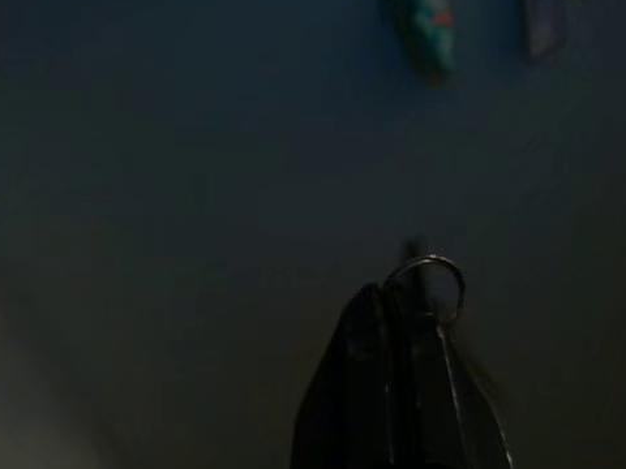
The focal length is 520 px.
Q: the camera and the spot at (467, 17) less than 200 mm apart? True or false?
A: False
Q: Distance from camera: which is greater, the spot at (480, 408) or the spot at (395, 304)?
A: The spot at (395, 304)
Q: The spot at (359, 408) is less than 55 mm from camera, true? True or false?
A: False
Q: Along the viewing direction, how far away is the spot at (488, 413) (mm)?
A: 70 mm
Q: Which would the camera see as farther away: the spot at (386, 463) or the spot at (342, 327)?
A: The spot at (342, 327)
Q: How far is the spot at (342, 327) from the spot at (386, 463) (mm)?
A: 27 mm
